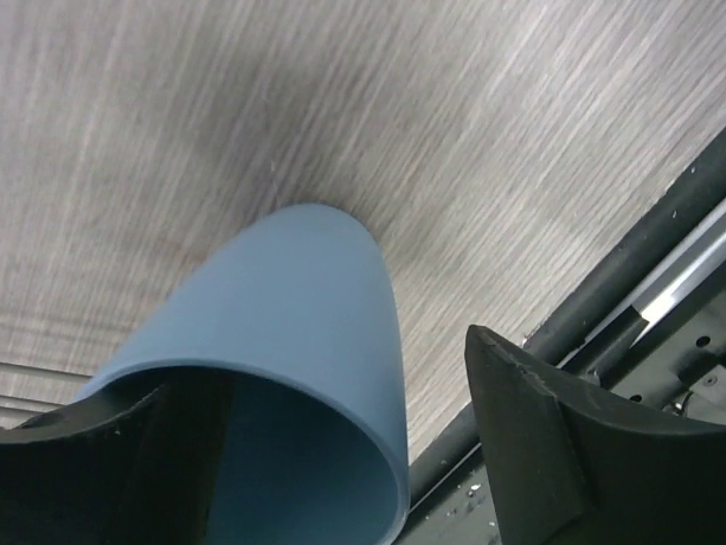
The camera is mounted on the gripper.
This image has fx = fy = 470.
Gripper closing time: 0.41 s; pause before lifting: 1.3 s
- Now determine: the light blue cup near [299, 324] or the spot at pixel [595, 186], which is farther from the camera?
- the spot at pixel [595, 186]
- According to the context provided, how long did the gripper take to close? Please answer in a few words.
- 0.41 s
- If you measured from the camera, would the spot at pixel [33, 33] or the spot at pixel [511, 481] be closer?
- the spot at pixel [511, 481]
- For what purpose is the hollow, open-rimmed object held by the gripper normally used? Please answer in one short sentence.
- It is normally used for holding drinks.
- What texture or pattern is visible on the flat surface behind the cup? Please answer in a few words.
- Fine parallel streaks
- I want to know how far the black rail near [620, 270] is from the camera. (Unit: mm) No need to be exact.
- 206 millimeters
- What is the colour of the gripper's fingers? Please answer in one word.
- Black
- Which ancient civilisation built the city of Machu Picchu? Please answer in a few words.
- The Inca civilisation
